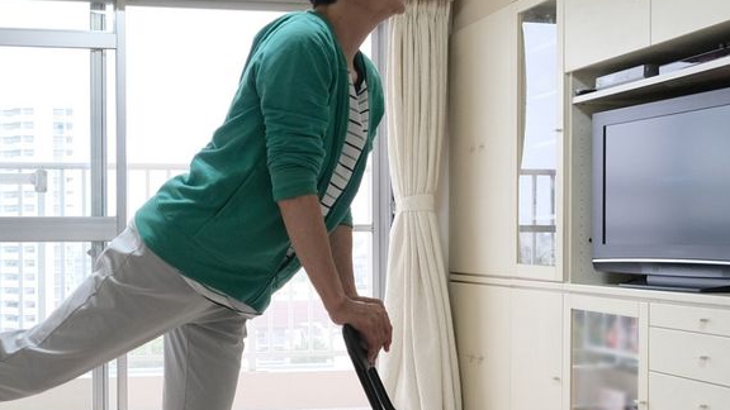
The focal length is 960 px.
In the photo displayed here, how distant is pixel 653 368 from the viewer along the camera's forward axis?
3.29 metres

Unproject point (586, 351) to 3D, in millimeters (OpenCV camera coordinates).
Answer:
(799, 545, 3692)

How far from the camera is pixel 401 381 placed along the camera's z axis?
15.2ft

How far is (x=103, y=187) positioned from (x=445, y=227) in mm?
1674

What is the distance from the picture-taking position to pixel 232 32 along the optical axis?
516cm

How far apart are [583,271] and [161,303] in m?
2.39

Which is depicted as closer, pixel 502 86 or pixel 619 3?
pixel 619 3

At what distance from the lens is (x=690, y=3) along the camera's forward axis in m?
3.24

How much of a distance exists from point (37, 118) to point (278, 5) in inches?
50.5

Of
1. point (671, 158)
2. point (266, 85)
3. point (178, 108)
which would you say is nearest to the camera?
point (266, 85)

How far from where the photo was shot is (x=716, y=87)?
11.4 feet

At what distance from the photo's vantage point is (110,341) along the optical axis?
1.73 meters

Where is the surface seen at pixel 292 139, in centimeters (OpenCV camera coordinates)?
(-13, -11, 169)

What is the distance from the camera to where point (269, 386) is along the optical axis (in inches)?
225

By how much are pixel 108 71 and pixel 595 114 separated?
2.15 metres

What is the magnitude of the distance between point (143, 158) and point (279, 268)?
362 centimetres

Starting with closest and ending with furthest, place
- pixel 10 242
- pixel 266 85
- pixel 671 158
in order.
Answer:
pixel 266 85, pixel 671 158, pixel 10 242

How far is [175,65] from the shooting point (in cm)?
507

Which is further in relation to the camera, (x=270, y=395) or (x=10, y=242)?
(x=270, y=395)

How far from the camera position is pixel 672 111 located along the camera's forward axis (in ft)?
10.9

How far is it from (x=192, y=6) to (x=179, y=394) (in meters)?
3.03

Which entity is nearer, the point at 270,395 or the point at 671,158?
the point at 671,158

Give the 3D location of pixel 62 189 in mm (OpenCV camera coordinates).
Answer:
(-1407, -79, 4333)
